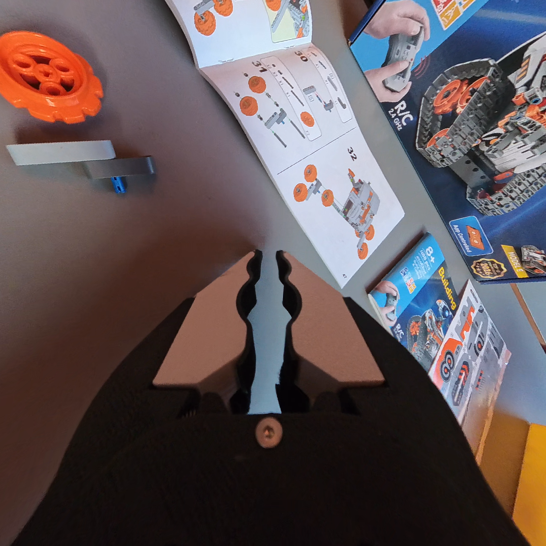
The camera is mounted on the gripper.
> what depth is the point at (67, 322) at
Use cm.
10.5 cm
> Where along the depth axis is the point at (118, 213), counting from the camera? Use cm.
12.1 cm
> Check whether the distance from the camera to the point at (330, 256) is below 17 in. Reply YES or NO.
YES
